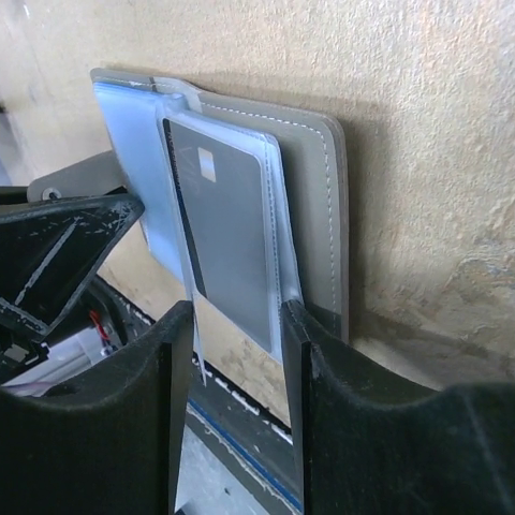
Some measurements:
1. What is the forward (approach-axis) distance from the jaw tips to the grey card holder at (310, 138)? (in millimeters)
10 millimeters or so.
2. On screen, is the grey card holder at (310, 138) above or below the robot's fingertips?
The grey card holder at (310, 138) appears above the robot's fingertips in the 2D image.
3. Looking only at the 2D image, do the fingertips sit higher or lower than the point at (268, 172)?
The fingertips are lower in the 2D image.
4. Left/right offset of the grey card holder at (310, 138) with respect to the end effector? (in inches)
Roughly 0.8 inches to the right.
